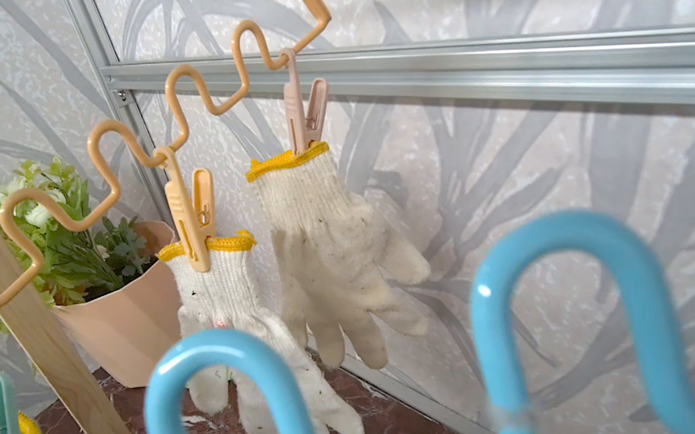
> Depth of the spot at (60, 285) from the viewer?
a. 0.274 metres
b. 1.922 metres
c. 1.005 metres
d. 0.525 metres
d.
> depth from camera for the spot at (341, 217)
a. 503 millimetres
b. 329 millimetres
b.
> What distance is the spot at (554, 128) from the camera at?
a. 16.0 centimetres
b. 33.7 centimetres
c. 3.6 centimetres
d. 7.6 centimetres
b.
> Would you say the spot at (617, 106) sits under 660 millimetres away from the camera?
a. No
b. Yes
b.
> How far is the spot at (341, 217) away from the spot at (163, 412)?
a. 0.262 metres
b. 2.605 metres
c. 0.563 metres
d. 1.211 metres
a.
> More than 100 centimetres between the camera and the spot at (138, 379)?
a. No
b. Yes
a.
